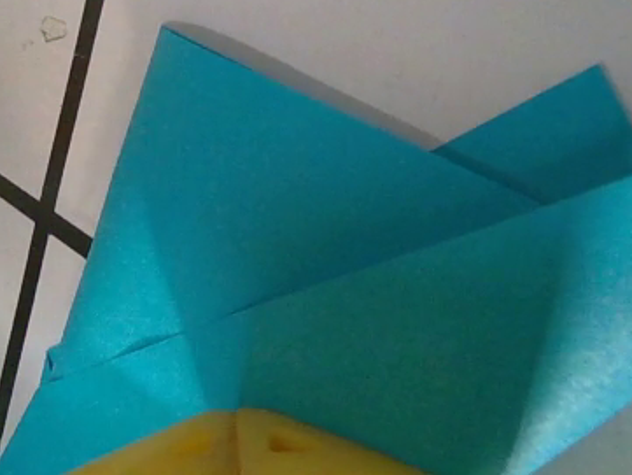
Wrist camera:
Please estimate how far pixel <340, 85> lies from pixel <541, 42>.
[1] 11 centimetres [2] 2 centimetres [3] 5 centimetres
2
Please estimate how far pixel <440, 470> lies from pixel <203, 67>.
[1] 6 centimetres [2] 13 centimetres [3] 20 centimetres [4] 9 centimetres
1
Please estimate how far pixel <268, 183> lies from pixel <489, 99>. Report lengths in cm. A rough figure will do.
3 centimetres
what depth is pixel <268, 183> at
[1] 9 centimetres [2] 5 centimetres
1
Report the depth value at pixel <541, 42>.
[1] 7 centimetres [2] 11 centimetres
1
